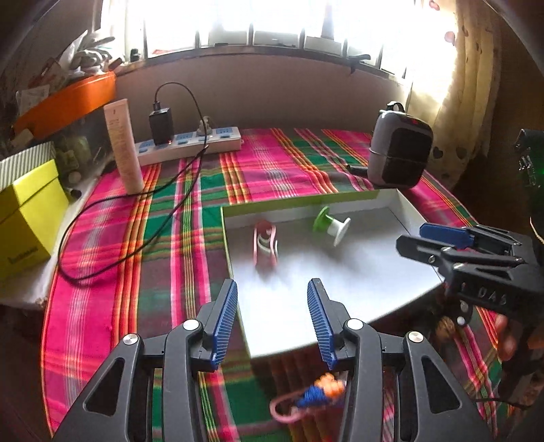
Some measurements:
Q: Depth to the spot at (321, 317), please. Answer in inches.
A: 3.4 inches
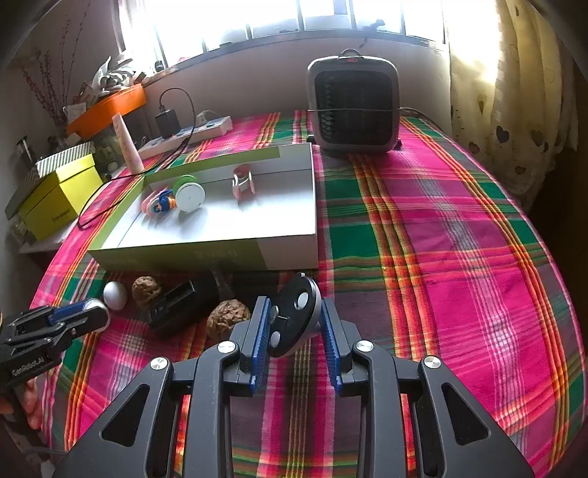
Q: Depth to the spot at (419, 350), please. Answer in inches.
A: 4.4 inches
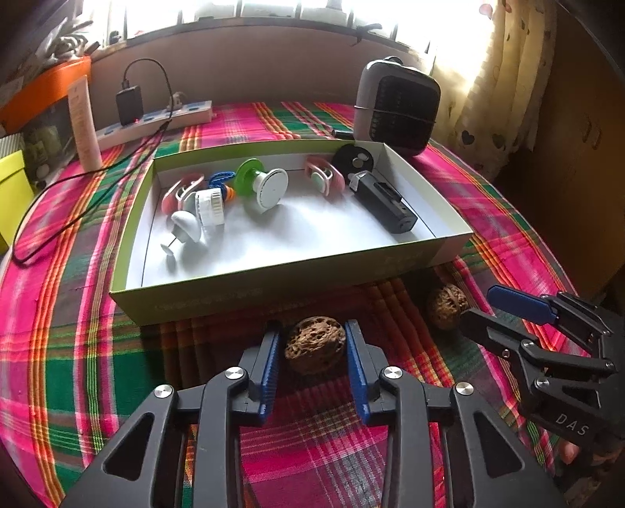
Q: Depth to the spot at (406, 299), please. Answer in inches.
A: 6.1 inches
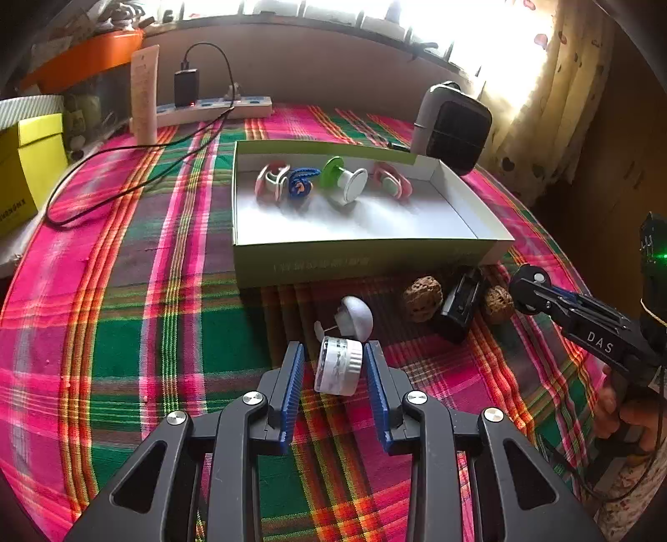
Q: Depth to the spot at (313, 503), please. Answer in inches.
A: 3.4 inches
